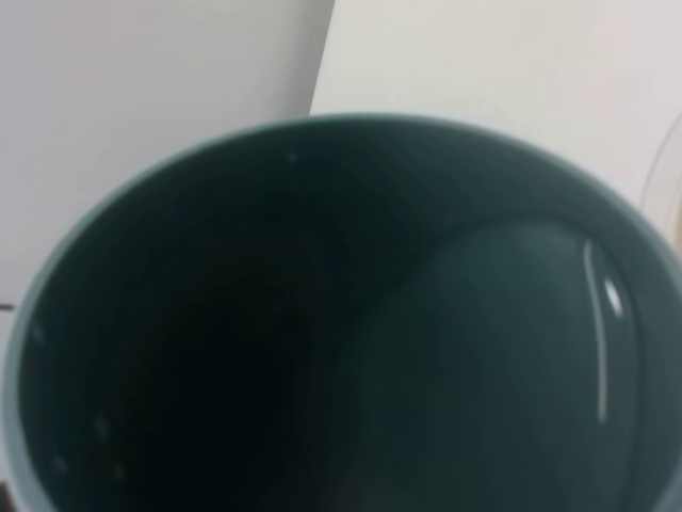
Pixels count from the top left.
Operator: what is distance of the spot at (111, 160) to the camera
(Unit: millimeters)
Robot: 407
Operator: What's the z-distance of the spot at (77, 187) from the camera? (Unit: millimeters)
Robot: 403
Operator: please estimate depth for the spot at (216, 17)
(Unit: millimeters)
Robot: 411
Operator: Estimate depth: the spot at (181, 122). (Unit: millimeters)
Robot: 419
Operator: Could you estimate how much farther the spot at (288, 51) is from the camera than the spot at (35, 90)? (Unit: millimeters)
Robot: 59
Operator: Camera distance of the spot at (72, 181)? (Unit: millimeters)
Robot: 400
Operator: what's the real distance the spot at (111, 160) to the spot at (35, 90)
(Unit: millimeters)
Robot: 57
